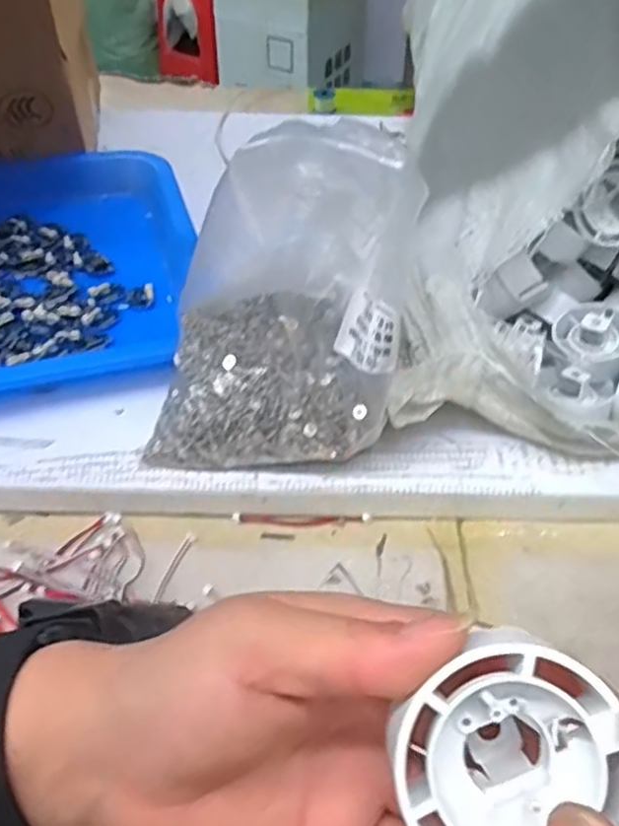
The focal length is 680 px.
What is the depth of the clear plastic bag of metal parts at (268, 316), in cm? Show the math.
Endpoints: (321, 125), (259, 467)
Real span ≈ 20.2 cm
Span in pixels = √((321 − 259)² + (467 − 125)²) = 348 px
Distance from the camera = focal length × real span ÷ span in pixels = 680 × 20.2 ÷ 348 = 39.5 cm
